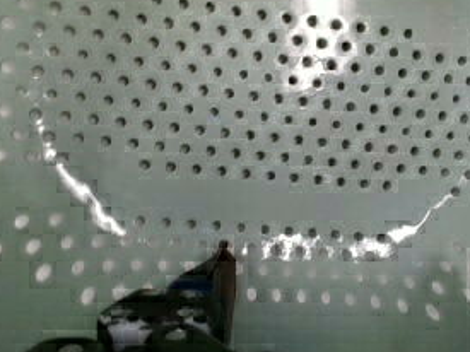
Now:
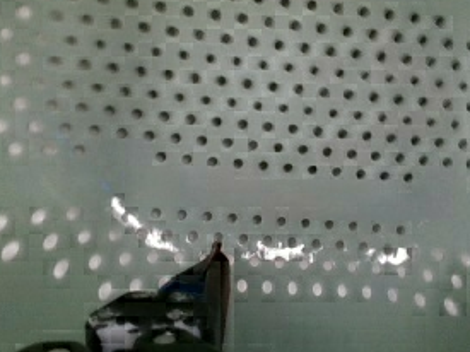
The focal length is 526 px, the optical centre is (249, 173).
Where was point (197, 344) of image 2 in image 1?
on the gripper
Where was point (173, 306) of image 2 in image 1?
on the gripper
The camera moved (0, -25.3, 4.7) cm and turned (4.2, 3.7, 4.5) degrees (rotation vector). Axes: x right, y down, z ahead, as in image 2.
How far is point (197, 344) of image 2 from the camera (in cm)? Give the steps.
Match in image 1: it moves with the camera, so can't triangulate
Depth ~ 10.1 cm
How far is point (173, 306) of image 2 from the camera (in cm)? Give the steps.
Match in image 1: it moves with the camera, so can't triangulate
Depth ~ 11.8 cm
